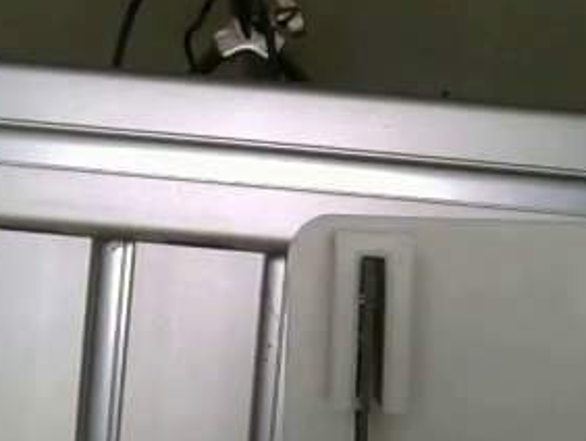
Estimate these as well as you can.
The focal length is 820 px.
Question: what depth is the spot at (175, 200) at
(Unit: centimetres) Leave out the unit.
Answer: 18.3

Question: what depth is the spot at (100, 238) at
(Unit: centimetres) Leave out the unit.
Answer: 18.5

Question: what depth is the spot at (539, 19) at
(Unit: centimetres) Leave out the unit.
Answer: 105.4

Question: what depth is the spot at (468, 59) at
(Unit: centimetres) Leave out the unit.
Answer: 104.6

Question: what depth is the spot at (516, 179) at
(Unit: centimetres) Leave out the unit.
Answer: 18.5

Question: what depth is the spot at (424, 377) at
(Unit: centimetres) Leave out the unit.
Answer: 17.1

